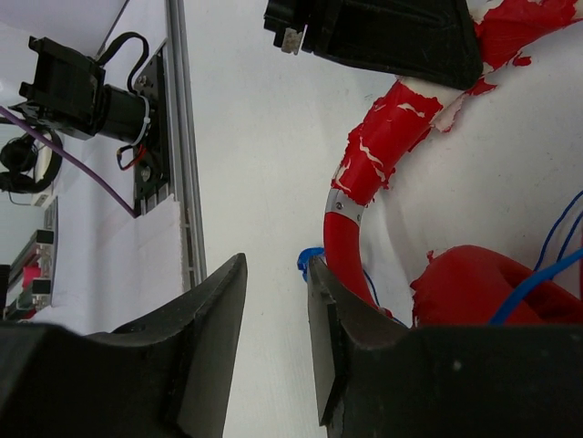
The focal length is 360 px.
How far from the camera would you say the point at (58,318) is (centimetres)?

About 67cm.

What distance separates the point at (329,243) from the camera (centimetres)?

About 18cm.

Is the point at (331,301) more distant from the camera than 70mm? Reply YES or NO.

YES.

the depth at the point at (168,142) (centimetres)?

About 43cm.

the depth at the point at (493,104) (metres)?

About 0.18m.

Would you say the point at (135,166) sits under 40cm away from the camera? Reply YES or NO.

NO.

